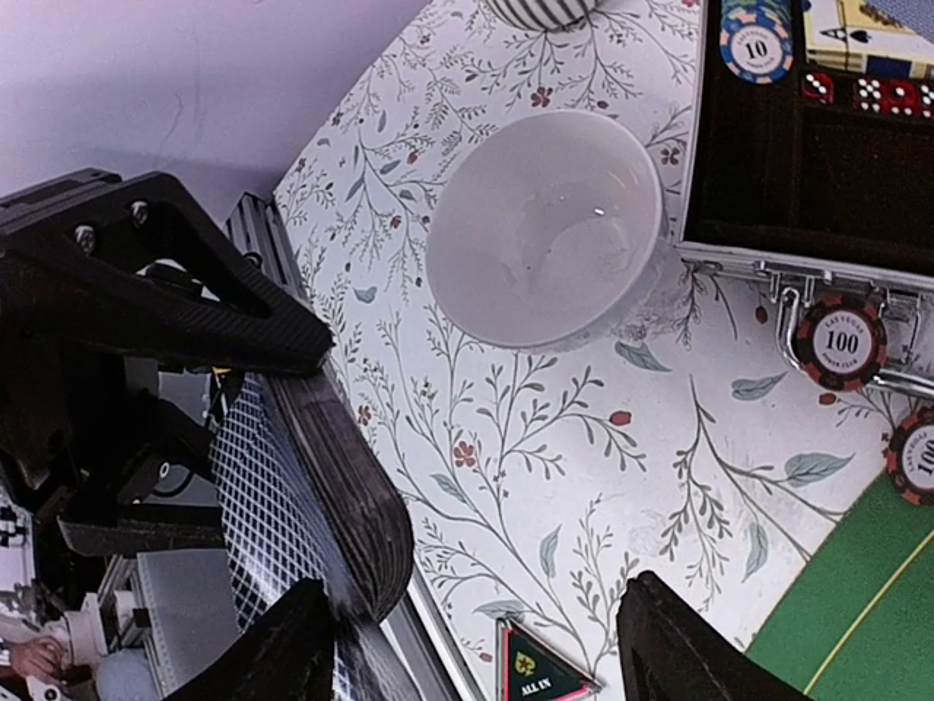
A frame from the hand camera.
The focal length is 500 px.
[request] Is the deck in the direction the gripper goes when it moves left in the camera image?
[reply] Yes
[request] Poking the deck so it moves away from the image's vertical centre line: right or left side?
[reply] Right
